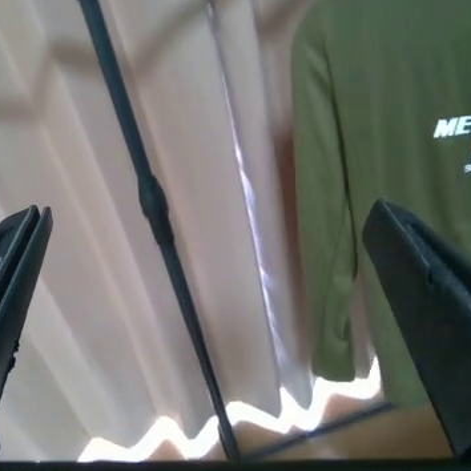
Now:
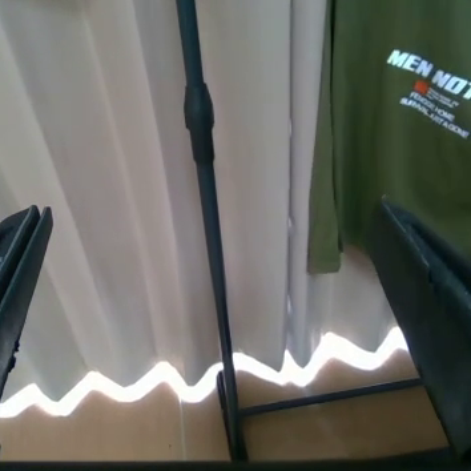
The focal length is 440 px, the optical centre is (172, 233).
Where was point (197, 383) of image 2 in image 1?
[197, 436]
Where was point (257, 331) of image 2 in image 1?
[250, 381]
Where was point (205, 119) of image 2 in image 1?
[159, 205]
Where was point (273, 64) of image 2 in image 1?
[219, 140]
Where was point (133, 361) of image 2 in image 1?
[133, 421]
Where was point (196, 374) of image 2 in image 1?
[195, 427]
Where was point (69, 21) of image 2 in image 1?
[29, 128]
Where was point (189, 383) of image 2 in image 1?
[190, 437]
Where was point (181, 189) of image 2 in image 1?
[154, 258]
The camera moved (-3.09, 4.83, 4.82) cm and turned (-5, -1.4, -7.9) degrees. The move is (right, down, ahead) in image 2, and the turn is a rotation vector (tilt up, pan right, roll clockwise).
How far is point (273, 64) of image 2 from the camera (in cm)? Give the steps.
In image 1: (219, 140)
Lens distortion: small
With the camera's turn undone = (219, 140) rotated by (5, 1.4, 7.9) degrees = (246, 107)
Shift in y = 107 − 64 = 43 px
Pixels from centre = 107 − 233 = -126 px
Depth = (focal length × move down − pixels from centre × move ahead) ÷ shift = (440 × 4.83 − (-126) × 4.82) ÷ 43 = (2125.2 − (-607.32)) ÷ 43 = 2732.52 ÷ 43 = 63.5 cm
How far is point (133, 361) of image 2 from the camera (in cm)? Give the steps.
In image 1: (133, 421)
Lens distortion: small
With the camera's turn undone = (133, 421) rotated by (5, 1.4, 7.9) degrees = (123, 371)
Shift in x = 123 − 133 = -10 px
Pixels from centre = 123 − 172 = -49 px
Depth = (focal length × move right − pixels from centre × move ahead) ÷ shift = (440 × (-3.09) − (-49) × 4.82) ÷ (-10) = (-1359.6 − (-236.18)) ÷ (-10) = -1123.42 ÷ (-10) = 112.3 cm
